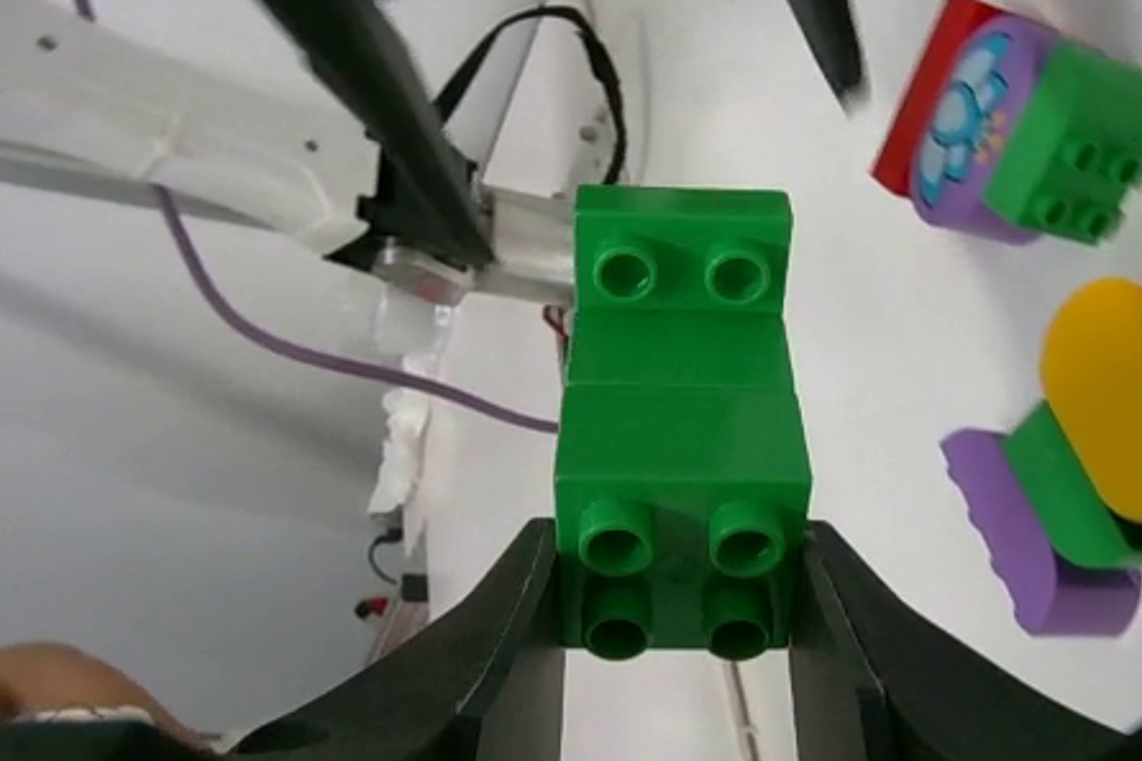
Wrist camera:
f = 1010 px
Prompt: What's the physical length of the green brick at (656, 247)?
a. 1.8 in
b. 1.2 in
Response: b

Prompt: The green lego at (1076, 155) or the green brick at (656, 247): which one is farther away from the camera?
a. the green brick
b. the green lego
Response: b

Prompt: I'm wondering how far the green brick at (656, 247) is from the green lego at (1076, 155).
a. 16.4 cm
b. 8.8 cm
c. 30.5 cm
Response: a

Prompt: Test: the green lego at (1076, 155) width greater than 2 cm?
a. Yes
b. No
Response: a

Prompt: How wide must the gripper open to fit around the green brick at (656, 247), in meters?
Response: 0.017 m

